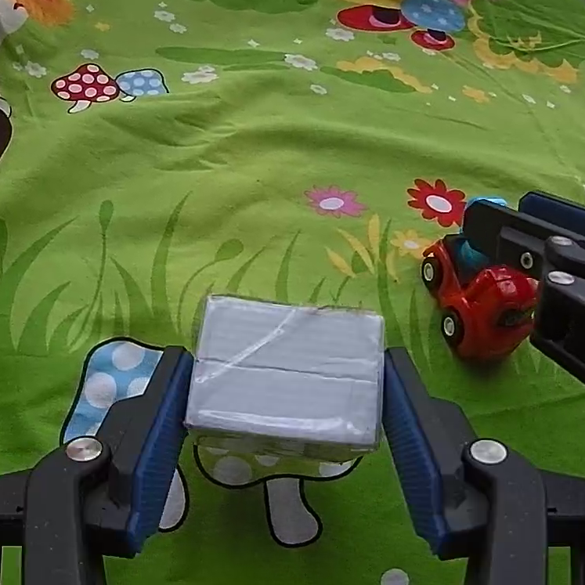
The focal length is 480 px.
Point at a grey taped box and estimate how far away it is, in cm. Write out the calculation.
Location: (297, 373)
Endpoints: (193, 366), (381, 385)
Apparent size = sqrt((381 - 193)**2 + (385 - 366)**2) = 189 px
Actual size ~ 4.3 cm
Depth = focal length * actual size / apparent size = 480 * 4.3 / 189 = 10.9 cm
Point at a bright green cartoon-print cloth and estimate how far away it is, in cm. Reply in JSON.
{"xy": [149, 63], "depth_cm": 25.9}
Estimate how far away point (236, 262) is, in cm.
18.8
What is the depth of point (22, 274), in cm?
16.3
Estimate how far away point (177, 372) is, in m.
0.104
